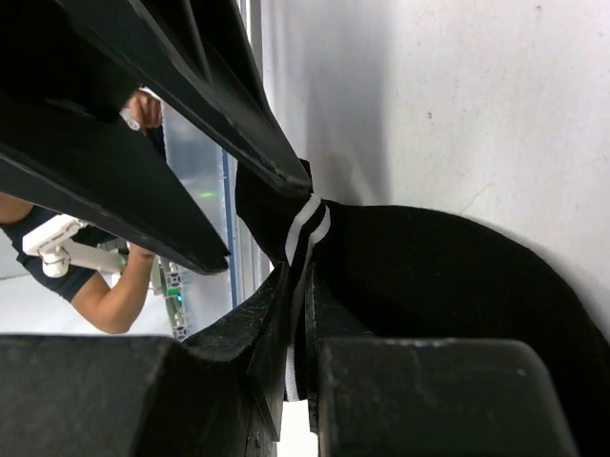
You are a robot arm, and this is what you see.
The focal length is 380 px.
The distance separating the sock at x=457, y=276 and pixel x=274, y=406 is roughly 5.5 cm.
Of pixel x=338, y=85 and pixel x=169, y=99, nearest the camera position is pixel x=169, y=99.
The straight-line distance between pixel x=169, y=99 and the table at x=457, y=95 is 7.1 cm.
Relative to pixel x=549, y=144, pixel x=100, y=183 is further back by 3.1 cm.
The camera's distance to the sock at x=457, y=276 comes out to 9.4 cm.
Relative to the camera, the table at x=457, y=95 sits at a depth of 9.5 cm.
